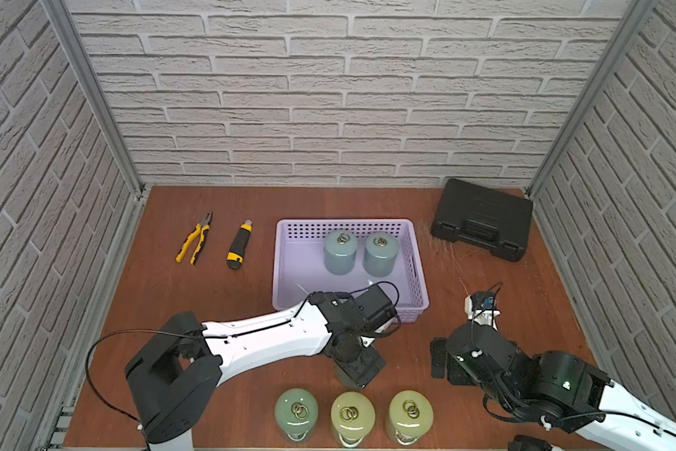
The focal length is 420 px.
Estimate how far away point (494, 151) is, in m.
1.170
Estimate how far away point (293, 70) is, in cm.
98.4
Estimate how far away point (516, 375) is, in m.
0.529
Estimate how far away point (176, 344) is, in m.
0.470
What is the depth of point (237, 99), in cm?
104.5
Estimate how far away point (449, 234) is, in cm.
107.7
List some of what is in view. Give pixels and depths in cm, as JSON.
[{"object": "black plastic tool case", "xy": [499, 221], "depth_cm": 108.6}]
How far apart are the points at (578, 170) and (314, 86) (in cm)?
71.0
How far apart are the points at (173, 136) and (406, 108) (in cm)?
62.4
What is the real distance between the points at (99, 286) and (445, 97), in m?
0.997
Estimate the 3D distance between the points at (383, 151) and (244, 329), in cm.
79.2
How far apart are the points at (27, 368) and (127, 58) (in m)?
0.689
